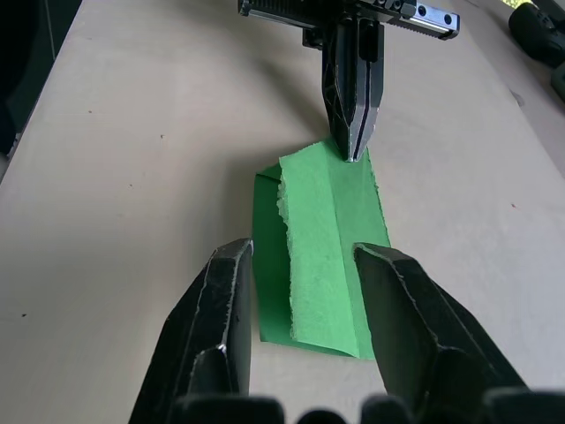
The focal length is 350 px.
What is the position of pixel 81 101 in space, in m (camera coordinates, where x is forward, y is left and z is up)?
(0.140, 0.082, 0.045)

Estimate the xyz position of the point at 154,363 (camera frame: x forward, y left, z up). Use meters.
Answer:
(0.058, 0.022, -0.026)

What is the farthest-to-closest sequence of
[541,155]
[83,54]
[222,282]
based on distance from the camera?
[541,155], [83,54], [222,282]

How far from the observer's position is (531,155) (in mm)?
282

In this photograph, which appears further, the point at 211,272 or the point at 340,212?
the point at 340,212

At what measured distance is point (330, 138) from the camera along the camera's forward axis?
191 mm

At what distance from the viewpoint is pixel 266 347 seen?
0.403ft

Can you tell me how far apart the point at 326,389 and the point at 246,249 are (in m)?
0.07

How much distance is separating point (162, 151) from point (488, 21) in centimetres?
50.0

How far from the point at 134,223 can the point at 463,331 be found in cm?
10.6

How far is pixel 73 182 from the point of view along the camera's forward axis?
12.1 cm

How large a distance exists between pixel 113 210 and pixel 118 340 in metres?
0.04

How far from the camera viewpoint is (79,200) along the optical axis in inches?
4.66

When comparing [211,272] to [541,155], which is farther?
[541,155]

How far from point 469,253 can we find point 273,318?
12.2 centimetres

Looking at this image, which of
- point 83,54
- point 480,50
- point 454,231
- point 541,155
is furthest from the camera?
point 480,50

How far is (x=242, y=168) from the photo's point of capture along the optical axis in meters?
0.15

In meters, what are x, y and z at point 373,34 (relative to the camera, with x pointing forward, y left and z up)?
(0.180, -0.048, 0.092)

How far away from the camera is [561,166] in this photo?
0.29m

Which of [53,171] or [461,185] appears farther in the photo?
[461,185]

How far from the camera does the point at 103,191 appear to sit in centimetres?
12.4

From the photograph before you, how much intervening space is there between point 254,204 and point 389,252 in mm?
77

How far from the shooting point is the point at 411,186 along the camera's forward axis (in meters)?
0.20
